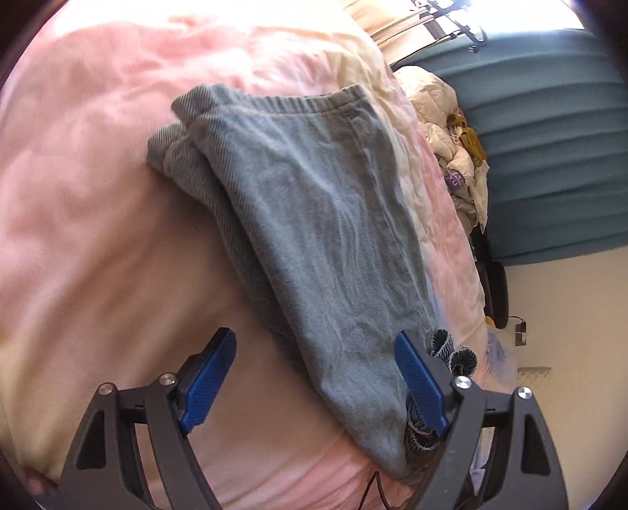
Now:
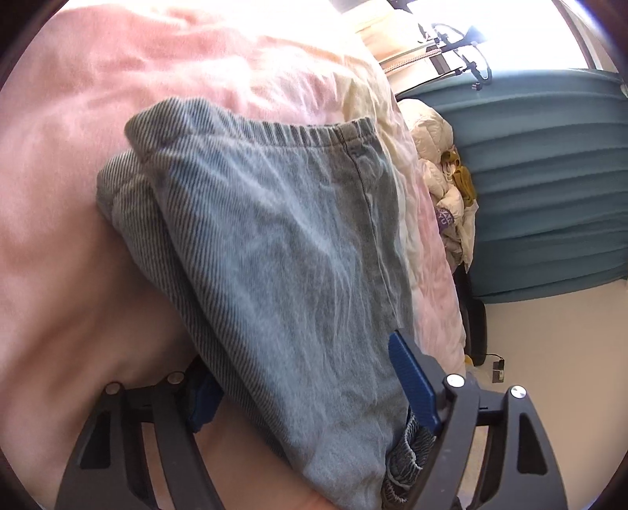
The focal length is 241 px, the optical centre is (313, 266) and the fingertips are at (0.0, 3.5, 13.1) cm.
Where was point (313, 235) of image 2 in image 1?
[316, 177]
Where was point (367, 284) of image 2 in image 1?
[373, 227]
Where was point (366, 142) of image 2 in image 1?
[357, 105]
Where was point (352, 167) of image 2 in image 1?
[348, 127]
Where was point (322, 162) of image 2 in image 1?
[320, 124]
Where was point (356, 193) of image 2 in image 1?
[354, 150]
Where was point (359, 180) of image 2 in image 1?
[355, 137]
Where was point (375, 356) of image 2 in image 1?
[387, 295]
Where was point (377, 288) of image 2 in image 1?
[383, 231]
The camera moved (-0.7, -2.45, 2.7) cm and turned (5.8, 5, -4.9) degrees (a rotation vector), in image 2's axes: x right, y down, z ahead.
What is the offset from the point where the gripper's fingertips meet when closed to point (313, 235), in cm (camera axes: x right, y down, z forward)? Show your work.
In image 1: (316, 177)
Lens distortion: too large to triangulate
Estimated depth ≈ 12.4 cm
Right of the camera = (x - centre x) · depth / focal length = (313 - 313) · 12.4 / 241 = 0.0 cm
Down from the camera = (y - centre y) · depth / focal length = (235 - 266) · 12.4 / 241 = -1.6 cm
Offset = (right, down, depth) - fingertips = (0.0, -1.6, 12.4) - (0.0, 3.5, 13.1) = (0.0, -5.1, -0.7) cm
Between the fingers? no
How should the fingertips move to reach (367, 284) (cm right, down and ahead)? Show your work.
In image 1: (373, 227)
Lens distortion: small
With the camera's turn undone = (373, 227) rotated by (-5.8, -5, 4.9) degrees = (353, 256)
Shift in y = 256 - 284 = -28 px
Pixels from centre = 256 - 266 = -10 px
Depth = (focal length · move down - pixels from centre · move ahead) / shift = (241 · (-2.45) - (-10) · 2.7) / (-28) = (-590.45 - (-27)) / (-28) = -563.45 / (-28) = 20.1 cm
Right of the camera ≈ 4.7 cm
Down from the camera ≈ 1.5 cm
Offset = (right, down, depth) - fingertips = (4.7, 1.5, 20.1) - (0.0, 3.5, 13.1) = (4.7, -2.0, 7.0) cm
Between the fingers? no
